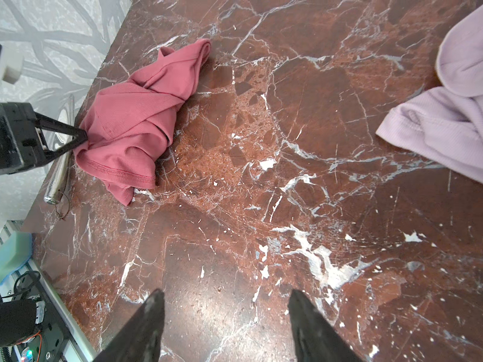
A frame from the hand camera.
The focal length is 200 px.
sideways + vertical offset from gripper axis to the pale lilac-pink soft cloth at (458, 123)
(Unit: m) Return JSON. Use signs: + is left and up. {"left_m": -0.201, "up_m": 0.051}
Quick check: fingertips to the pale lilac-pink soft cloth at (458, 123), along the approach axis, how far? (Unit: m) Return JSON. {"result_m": 0.112}
